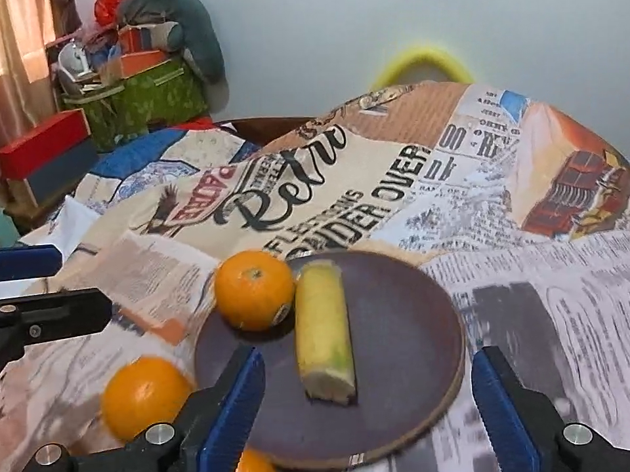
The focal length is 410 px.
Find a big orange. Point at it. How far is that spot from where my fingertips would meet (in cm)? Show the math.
Where the fingertips would meet: pixel (369, 367), depth: about 12.9 cm
Big orange: pixel (251, 280), depth: about 28.6 cm
Forward = object depth - fingertip depth = 28.6 - 12.9 = 15.7 cm
Right of the fingertips: about -8.4 cm
Down from the fingertips: about -1.8 cm
Distance = sqrt(forward^2 + right^2 + down^2) = sqrt(15.7^2 + (-8.4)^2 + (-1.8)^2) = 17.9 cm
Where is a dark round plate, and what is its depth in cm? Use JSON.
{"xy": [408, 337], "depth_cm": 28.8}
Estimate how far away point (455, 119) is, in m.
0.602
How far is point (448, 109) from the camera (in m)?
0.615
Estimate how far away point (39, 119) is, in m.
1.270
